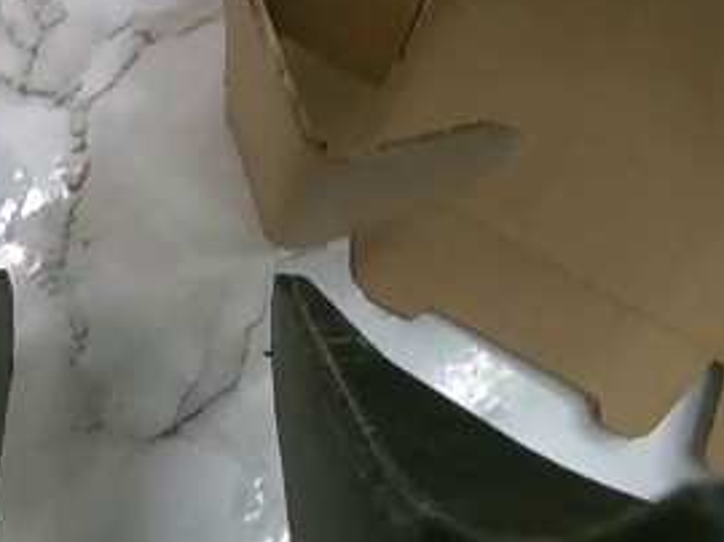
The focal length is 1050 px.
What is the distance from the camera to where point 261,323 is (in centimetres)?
18.8

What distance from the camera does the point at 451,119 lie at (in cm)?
21.1

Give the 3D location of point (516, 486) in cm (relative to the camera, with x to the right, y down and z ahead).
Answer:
(1.1, 1.5, 8.0)

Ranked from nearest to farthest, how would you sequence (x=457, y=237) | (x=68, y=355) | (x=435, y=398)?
(x=435, y=398), (x=68, y=355), (x=457, y=237)

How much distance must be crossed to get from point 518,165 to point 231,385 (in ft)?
0.240

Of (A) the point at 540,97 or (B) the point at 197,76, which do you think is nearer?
(B) the point at 197,76

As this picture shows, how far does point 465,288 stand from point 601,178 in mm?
38

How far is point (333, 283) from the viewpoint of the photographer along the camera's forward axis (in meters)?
0.195

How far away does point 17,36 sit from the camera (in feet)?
0.588

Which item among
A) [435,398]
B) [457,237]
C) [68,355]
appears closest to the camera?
[435,398]

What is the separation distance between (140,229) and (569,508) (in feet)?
0.394

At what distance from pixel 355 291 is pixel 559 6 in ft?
0.251

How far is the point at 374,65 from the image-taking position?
0.133m

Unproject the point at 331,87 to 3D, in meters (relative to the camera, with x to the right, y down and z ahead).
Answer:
(-0.004, -0.025, 0.142)

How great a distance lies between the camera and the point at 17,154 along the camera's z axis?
175 mm

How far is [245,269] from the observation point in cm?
18.8

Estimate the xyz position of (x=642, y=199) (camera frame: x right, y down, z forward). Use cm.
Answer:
(5.4, -1.5, 21.9)

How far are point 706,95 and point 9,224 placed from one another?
144mm

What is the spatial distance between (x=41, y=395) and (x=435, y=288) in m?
0.076

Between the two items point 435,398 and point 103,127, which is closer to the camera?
point 435,398

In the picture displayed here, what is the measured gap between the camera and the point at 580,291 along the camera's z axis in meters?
0.212

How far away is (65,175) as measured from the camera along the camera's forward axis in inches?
7.01

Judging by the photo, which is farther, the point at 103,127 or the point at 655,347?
the point at 655,347
